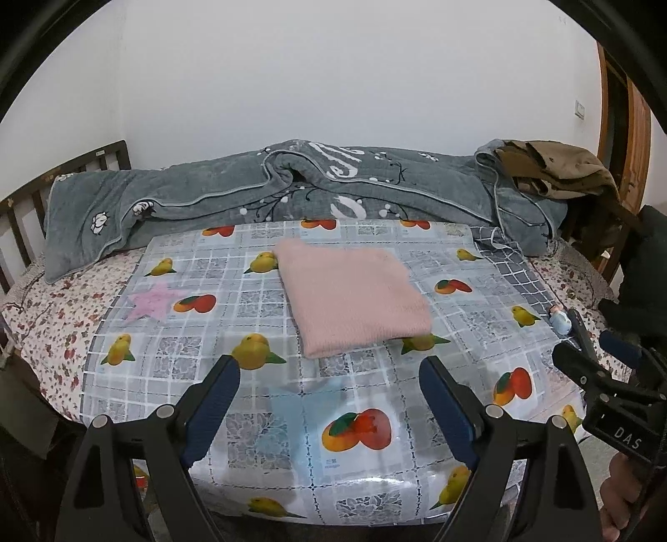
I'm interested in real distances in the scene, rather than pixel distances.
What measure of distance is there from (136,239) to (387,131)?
93.3 centimetres

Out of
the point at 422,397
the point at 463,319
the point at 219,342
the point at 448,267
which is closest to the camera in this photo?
the point at 422,397

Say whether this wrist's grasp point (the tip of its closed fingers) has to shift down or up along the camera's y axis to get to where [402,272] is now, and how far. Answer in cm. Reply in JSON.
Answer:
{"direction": "up", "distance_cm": 6.5}

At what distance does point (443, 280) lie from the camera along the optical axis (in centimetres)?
49.1

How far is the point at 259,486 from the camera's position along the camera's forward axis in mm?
223

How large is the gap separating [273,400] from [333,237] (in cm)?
39.4

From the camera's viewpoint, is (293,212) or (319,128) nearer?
(293,212)

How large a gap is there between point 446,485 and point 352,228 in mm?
542

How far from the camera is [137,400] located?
0.270 meters

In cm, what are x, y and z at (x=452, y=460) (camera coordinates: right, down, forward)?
(15.4, 21.3, 24.2)

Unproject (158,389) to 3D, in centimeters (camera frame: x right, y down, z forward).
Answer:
(-24.2, 14.1, 28.4)

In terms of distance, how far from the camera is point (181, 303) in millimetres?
413

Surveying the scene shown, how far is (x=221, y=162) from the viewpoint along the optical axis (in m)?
0.680

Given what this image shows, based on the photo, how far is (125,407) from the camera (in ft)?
0.855

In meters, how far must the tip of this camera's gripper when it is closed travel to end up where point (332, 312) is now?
0.222

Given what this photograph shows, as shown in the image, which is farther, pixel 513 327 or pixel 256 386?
pixel 513 327

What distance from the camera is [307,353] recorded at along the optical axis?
319mm

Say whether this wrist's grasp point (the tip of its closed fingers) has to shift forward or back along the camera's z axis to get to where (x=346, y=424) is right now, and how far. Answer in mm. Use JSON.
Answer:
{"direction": "forward", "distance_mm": 145}

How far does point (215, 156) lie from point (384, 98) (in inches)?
28.19

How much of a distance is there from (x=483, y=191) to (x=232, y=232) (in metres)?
0.715

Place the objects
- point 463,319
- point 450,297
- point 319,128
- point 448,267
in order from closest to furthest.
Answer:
point 463,319 → point 450,297 → point 448,267 → point 319,128

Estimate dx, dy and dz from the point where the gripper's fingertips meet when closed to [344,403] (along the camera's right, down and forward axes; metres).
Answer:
(0.019, 0.104, 0.162)

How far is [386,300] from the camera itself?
14.61 inches

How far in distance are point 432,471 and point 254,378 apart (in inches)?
10.18

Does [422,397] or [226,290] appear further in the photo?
[226,290]

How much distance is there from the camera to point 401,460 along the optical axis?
0.813ft

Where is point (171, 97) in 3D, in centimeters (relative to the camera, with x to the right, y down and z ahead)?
(-67.0, -81.4, 69.5)
